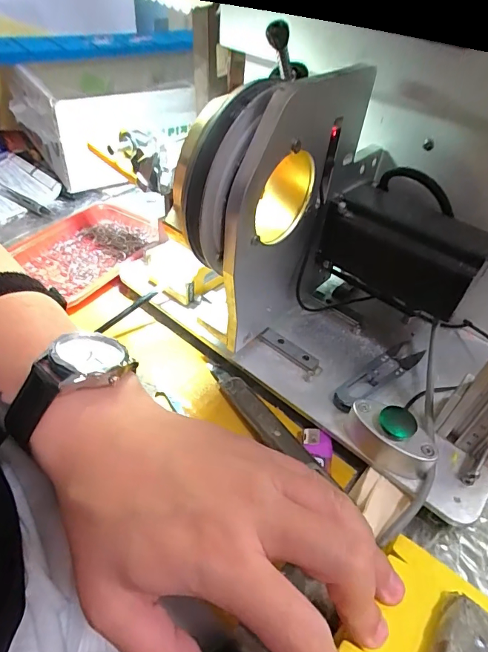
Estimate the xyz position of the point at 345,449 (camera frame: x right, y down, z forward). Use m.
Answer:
(0.072, 0.087, 0.291)

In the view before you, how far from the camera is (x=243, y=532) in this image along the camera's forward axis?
17.3 centimetres

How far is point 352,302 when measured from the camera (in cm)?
37.5

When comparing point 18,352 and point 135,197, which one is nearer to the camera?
point 18,352

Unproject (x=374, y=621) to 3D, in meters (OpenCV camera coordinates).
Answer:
(0.056, 0.126, 0.177)

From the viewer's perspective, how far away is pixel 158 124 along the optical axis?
22.60 inches

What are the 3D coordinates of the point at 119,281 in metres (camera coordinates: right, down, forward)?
(-0.121, -0.044, 0.402)

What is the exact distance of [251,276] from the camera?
0.933ft

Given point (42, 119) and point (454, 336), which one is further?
point (42, 119)

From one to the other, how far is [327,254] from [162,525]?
0.782 feet

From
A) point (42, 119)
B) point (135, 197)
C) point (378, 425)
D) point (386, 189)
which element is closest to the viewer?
point (378, 425)

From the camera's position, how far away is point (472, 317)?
36.5 centimetres

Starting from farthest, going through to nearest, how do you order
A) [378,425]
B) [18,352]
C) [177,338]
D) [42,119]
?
[42,119]
[177,338]
[378,425]
[18,352]

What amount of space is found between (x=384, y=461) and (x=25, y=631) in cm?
29.9

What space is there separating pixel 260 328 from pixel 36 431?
0.614 ft

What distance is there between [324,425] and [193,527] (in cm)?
14.8

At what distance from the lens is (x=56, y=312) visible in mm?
259

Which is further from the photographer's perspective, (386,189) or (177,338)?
(177,338)

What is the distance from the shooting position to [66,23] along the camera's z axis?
0.626 meters

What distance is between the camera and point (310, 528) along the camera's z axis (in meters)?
0.175

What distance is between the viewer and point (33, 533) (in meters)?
0.342

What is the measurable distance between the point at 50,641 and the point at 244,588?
24.8cm

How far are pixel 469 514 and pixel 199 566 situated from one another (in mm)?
181
